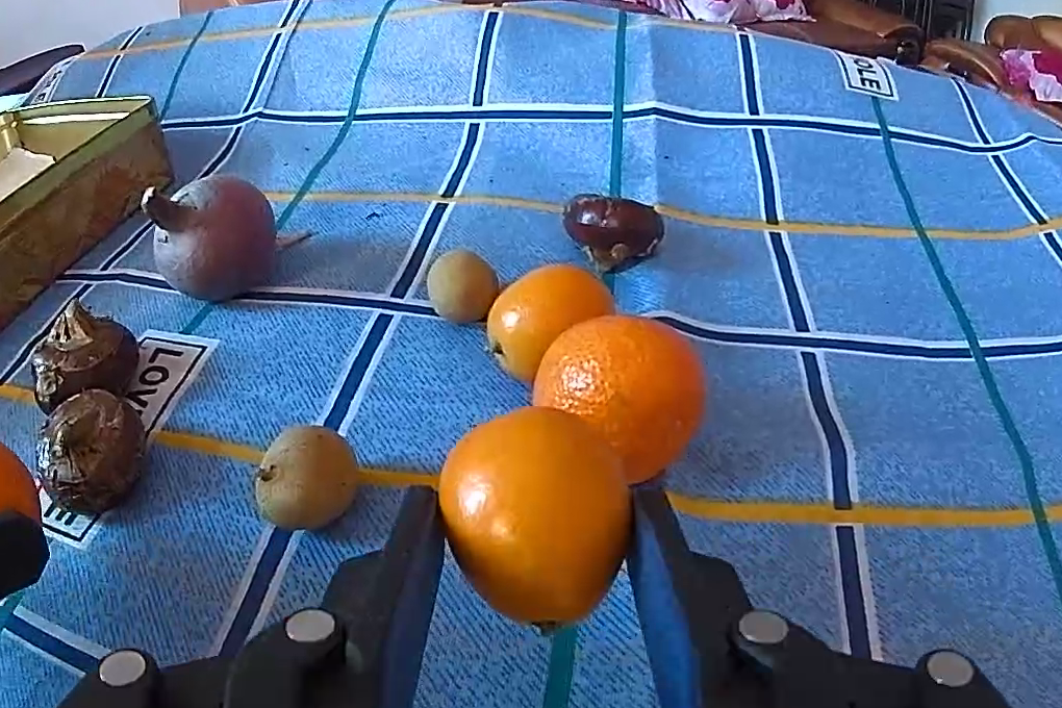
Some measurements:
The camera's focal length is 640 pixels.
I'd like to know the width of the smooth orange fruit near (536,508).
about 3.1 centimetres
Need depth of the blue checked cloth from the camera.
about 18.1 centimetres
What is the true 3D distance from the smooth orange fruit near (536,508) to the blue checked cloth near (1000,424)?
about 18.4 centimetres
